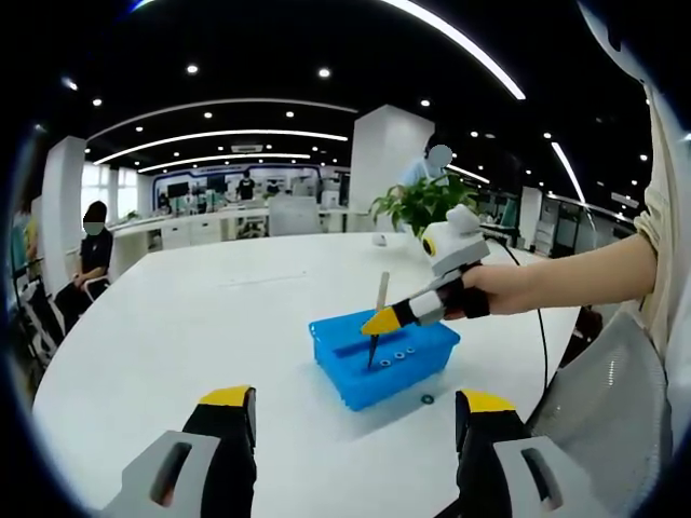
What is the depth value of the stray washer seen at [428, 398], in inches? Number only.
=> 9.5
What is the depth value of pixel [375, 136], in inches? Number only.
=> 120.9
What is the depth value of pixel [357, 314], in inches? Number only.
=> 12.4
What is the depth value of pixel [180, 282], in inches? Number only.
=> 19.5
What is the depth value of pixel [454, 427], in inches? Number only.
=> 7.7
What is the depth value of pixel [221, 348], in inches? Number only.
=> 11.5
